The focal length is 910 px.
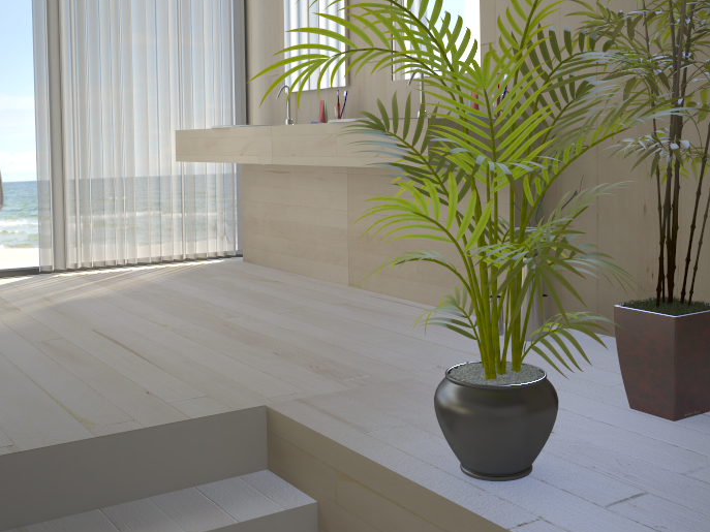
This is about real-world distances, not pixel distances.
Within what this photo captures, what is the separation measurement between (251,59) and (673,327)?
385 centimetres

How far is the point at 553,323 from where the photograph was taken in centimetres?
188

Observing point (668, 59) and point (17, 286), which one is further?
point (17, 286)

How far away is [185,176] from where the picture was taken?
5.36 meters

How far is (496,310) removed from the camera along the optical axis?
1871 mm

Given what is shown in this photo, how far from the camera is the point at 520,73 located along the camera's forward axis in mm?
3477

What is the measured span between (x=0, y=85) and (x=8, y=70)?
0.26 meters

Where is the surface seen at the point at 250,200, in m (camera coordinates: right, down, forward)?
(-0.60, -0.38, 5.33)

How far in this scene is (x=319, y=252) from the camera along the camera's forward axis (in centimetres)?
468

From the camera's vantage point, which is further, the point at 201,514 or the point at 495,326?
the point at 201,514

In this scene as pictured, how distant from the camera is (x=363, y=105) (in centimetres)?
447

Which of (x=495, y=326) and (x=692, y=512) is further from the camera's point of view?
(x=495, y=326)

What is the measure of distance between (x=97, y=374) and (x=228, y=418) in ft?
2.07

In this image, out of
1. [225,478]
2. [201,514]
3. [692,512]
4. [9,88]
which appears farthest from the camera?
[9,88]

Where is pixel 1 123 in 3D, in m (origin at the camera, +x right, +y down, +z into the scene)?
(-5.44, -2.21, 14.34)

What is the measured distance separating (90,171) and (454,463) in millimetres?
3602

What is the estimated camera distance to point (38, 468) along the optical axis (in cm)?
218

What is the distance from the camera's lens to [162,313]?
3.84m

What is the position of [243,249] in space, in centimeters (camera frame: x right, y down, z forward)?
(-66, -10, 546)

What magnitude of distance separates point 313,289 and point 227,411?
6.46 ft

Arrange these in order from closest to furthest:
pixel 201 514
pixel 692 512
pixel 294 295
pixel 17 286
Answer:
pixel 692 512
pixel 201 514
pixel 294 295
pixel 17 286

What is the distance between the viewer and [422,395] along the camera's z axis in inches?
99.7

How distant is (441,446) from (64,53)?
365 cm
